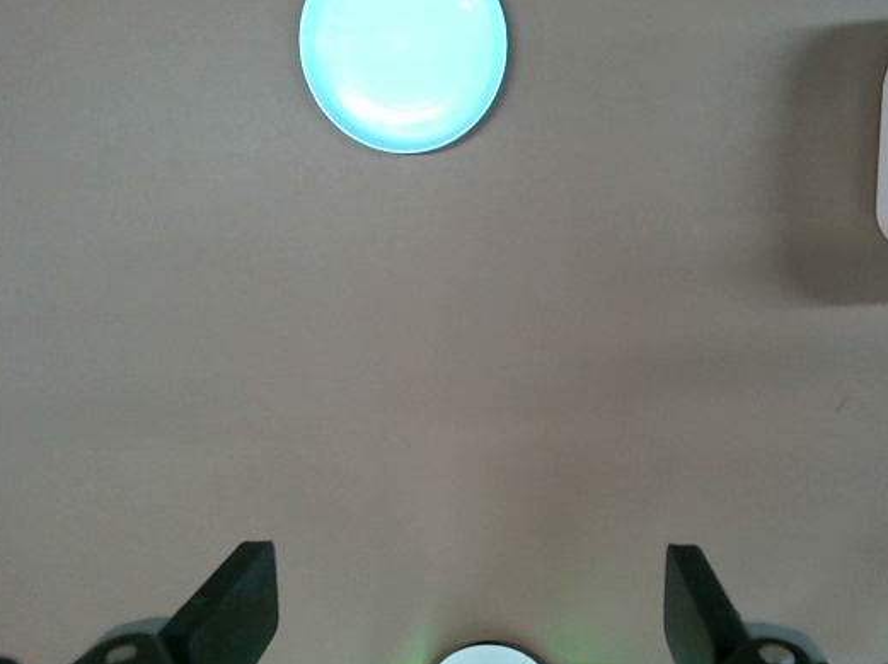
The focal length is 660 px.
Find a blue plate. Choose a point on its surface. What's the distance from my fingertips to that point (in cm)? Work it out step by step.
Where the fingertips would meet: pixel (470, 582), depth: about 16.4 cm
Blue plate: pixel (401, 43), depth: about 59.2 cm
Forward = object depth - fingertip depth = 59.2 - 16.4 = 42.8 cm
Right of the fingertips: about -8.9 cm
Down from the fingertips: about -32.3 cm
Distance = sqrt(forward^2 + right^2 + down^2) = sqrt(42.8^2 + (-8.9)^2 + (-32.3)^2) = 54.4 cm
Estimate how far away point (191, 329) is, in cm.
66.5
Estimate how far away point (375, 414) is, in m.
0.68
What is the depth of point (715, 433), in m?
0.68
